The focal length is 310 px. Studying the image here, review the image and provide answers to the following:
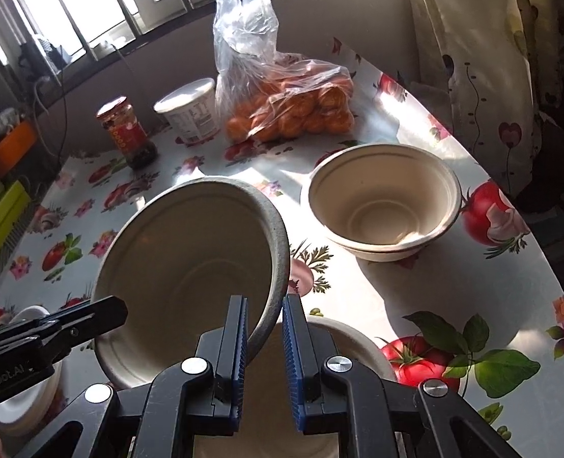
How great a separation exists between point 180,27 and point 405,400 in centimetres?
75.4

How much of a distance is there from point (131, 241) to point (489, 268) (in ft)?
0.898

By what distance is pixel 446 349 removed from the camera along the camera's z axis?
18.8cm

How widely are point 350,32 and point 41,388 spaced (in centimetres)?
81.8

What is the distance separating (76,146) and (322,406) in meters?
0.925

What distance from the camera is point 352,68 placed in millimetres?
503

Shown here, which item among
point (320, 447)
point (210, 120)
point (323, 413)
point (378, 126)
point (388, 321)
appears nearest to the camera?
point (323, 413)

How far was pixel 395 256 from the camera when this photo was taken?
21.6 centimetres

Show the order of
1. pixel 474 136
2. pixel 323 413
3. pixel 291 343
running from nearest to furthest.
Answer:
1. pixel 323 413
2. pixel 291 343
3. pixel 474 136

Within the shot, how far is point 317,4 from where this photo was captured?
548mm

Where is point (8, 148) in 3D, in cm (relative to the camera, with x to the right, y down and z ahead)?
(-70.5, -20.9, 56.1)

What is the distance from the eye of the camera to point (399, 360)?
0.196 m

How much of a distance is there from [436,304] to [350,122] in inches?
10.45

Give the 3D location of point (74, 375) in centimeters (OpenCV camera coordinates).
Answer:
(-22.6, 16.5, 26.2)

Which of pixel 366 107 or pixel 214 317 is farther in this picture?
pixel 366 107

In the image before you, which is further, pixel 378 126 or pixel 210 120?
pixel 210 120

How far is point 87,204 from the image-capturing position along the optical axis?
53.3 cm

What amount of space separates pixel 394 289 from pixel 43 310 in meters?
0.406

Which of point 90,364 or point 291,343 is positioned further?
point 90,364

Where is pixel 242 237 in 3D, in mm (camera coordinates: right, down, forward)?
(-24, 5, 194)

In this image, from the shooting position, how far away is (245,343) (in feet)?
0.331

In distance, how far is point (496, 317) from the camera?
0.188m

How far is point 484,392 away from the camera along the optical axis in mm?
156
